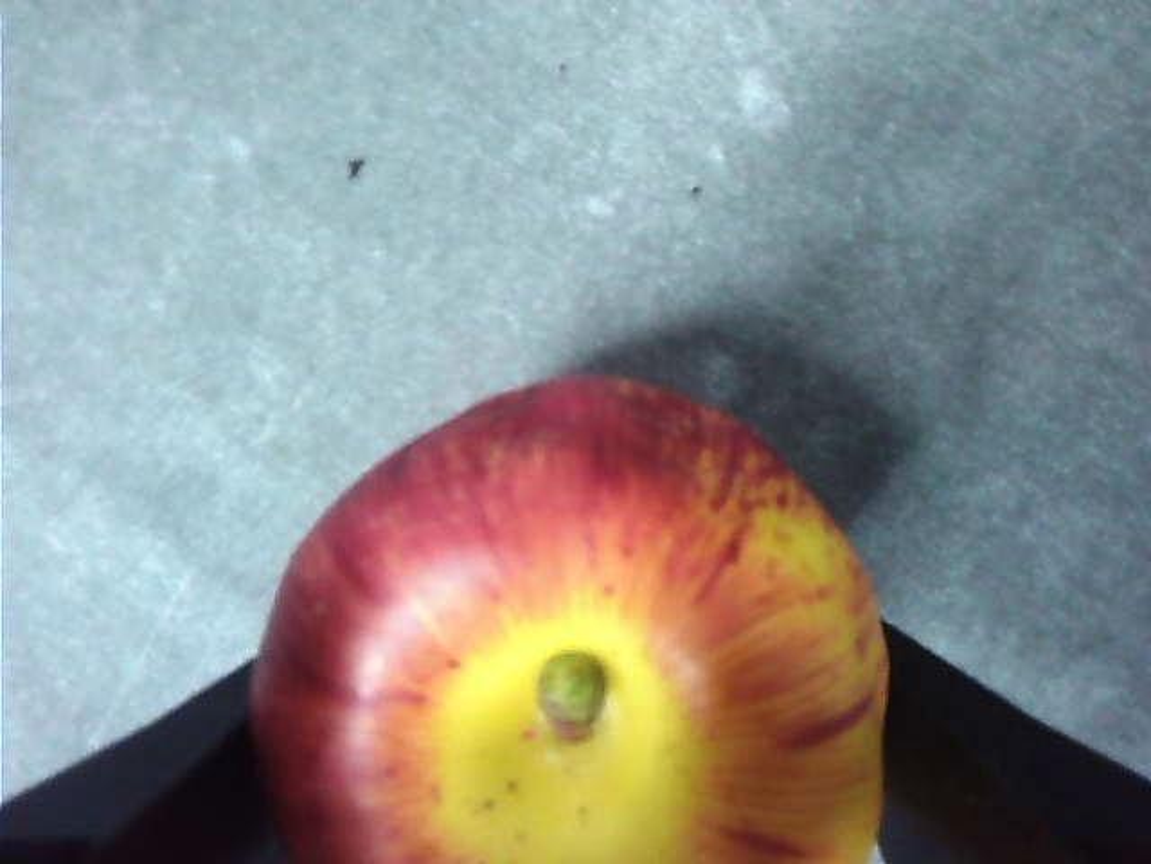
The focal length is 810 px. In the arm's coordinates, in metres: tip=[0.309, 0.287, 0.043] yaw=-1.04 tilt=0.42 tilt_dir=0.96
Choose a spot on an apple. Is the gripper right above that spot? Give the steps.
Apple: pixel (576, 650)
Where the gripper would land: (596, 624)
Error right in the picture ~ 0.006 m, after correcting for the viewing angle (in raw pixels, the point is left of the landing spot)
Error up in the picture ~ 0.008 m, after correcting for the viewing angle (in raw pixels, the point is below the landing spot)
Picture right, in the arm's axes = (cos(yaw), sin(yaw)) = (cos(-1.04), sin(-1.04)) = (0.506, -0.862)
Picture up, in the arm's axes = (-sin(yaw), cos(yaw)) = (0.862, 0.506)
Move = error right * picture right + error up * picture up = 0.006 * (0.506, -0.862) + 0.008 * (0.862, 0.506) = (0.010, -0.001) m
Target = tip + move = (0.309, 0.287) + (0.010, -0.001) = (0.319, 0.286) m
Distance to move = sqrt(0.010**2 + (-0.001)**2) = 0.010 m
Lined up (within 0.02 m)? 0.010 < 0.02, so yes
